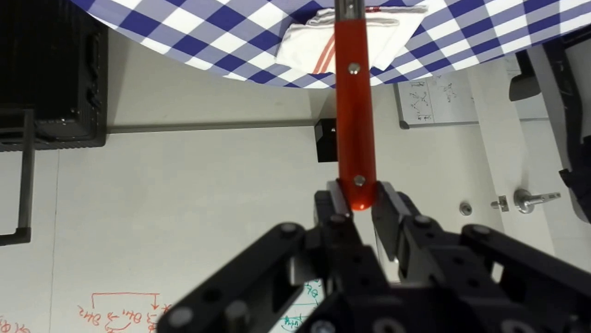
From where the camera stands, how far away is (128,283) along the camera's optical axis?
1128 mm

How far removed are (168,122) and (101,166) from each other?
10.92 inches

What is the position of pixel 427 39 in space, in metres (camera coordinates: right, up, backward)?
(0.223, 0.214, -0.573)

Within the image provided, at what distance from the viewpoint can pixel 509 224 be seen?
1.34 m

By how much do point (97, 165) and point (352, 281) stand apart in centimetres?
131.6

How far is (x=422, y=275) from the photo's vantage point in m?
0.11

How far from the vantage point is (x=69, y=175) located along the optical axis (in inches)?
46.11

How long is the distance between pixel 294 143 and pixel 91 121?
27.46 inches

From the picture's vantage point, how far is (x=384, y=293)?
0.277 ft

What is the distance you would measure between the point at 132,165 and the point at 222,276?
4.122 ft

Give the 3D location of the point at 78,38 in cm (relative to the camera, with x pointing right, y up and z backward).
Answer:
(-65.3, 38.7, -102.5)

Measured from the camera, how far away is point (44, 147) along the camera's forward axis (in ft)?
3.74

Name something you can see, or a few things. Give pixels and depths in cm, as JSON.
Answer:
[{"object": "spoon", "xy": [354, 115], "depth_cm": 16.2}]

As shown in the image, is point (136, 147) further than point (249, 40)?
Yes

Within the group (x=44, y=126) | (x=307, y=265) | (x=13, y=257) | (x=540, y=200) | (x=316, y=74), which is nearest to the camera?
(x=307, y=265)

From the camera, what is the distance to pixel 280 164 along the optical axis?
1309 millimetres

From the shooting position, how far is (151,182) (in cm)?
121.5

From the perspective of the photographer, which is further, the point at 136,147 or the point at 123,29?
the point at 136,147
